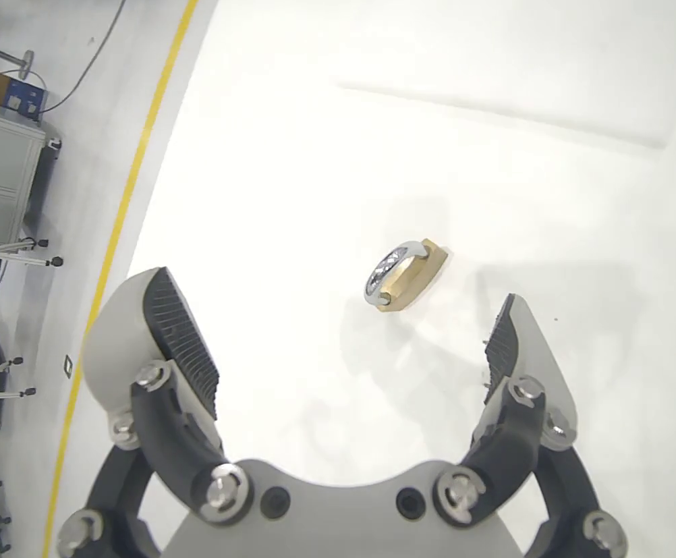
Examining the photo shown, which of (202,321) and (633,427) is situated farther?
(202,321)

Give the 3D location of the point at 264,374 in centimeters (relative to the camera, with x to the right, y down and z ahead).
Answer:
(-5.6, 7.3, 24.8)

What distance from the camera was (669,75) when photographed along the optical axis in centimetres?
13.6

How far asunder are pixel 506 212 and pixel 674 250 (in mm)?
77

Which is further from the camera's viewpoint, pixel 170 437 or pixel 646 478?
pixel 646 478

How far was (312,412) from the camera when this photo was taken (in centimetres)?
22.5

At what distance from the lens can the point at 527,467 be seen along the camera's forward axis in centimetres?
6.3

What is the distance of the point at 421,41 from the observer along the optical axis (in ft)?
0.650

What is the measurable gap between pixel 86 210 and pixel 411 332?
245.3 centimetres

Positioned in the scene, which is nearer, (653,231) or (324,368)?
(653,231)

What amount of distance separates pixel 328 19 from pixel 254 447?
0.331 metres

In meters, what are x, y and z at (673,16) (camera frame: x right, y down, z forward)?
(0.167, -0.131, 0.135)

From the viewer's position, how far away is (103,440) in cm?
178.3

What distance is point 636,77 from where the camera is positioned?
0.143 meters

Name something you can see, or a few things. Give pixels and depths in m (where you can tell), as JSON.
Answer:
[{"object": "white worktop", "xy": [602, 194], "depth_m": 0.150}, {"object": "brass lock", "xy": [406, 274]}]

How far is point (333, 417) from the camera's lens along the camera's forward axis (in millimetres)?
217

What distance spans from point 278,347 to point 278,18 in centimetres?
26.8

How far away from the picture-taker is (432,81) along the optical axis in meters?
0.194
